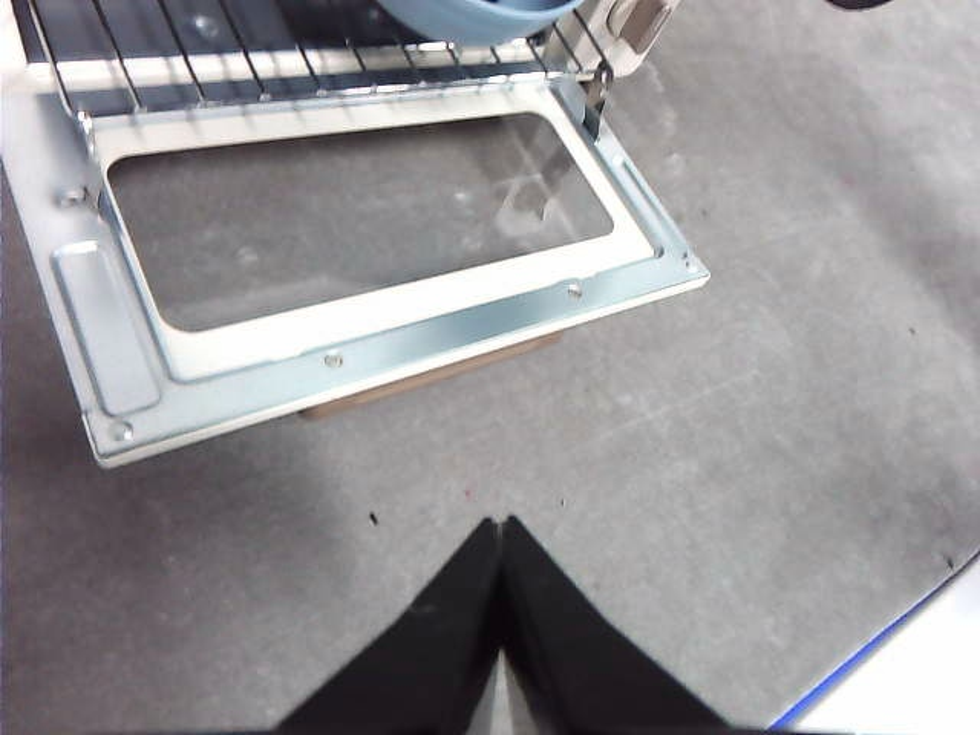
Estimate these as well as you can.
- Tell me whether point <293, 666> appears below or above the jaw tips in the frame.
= below
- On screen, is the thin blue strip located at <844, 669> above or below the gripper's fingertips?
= below
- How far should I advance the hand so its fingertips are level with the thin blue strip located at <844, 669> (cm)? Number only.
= 16.0
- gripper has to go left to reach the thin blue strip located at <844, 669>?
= no
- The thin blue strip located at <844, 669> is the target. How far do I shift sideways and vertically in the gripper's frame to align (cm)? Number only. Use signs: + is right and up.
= 16.4, -18.4
